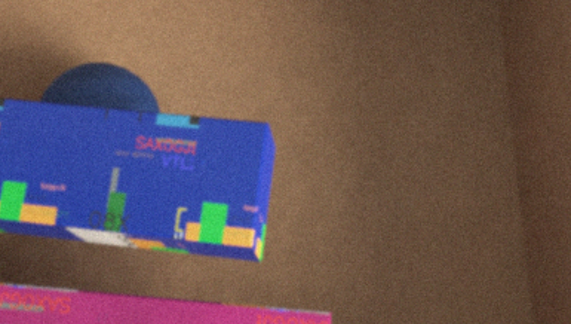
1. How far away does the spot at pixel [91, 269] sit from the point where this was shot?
about 44.2 cm
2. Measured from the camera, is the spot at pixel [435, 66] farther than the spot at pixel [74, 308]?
yes
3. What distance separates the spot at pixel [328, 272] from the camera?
about 45.9 cm
